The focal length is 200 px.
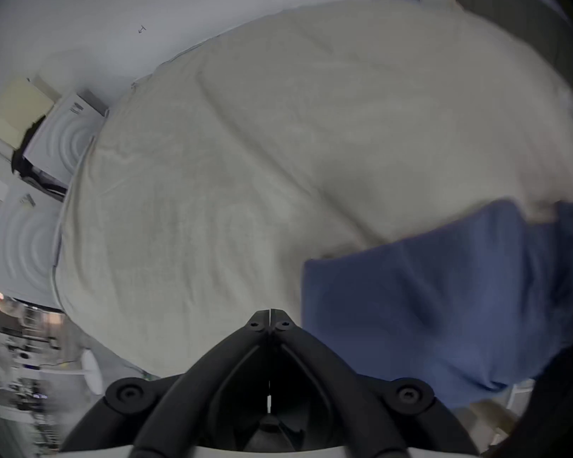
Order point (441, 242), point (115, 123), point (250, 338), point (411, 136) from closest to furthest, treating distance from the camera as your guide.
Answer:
point (250, 338)
point (441, 242)
point (411, 136)
point (115, 123)

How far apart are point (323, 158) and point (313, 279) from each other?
0.099m

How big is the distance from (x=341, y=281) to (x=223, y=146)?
0.185 metres

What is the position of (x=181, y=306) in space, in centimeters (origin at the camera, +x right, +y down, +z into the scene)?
(-10.4, 7.9, 17.4)

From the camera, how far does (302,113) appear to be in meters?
0.184

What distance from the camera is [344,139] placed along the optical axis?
16.1 centimetres

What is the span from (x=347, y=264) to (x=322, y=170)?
0.078 metres

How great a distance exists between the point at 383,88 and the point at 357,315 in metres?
0.212

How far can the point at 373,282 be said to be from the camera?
4.86 inches

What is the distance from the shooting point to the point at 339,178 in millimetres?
153

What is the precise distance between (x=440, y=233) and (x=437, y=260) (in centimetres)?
1.9

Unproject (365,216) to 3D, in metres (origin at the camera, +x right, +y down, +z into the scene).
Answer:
(0.057, -0.009, 0.140)

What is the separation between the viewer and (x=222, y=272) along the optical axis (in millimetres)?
167

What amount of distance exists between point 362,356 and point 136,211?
0.324 m

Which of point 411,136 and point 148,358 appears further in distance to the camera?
point 148,358

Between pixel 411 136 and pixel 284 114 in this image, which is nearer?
pixel 411 136

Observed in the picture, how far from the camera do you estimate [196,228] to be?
0.620ft

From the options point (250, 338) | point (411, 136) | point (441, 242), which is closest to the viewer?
point (250, 338)

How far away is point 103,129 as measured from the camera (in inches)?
24.39

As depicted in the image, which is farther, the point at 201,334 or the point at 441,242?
the point at 201,334

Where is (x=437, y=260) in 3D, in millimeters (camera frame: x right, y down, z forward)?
(104, 22, 114)

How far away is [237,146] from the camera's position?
199mm

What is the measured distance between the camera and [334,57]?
195 mm
